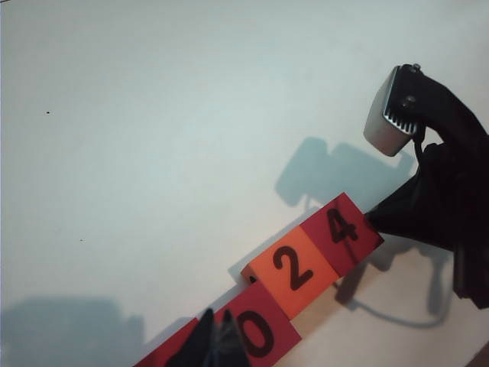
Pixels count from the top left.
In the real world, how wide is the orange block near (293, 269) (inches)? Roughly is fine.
around 2 inches
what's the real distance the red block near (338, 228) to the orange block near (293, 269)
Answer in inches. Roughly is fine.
around 2 inches
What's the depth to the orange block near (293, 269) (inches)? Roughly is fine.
around 10 inches
